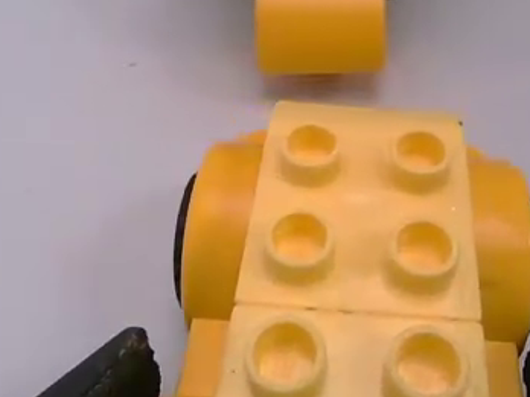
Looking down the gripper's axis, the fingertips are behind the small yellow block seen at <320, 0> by 8 cm.
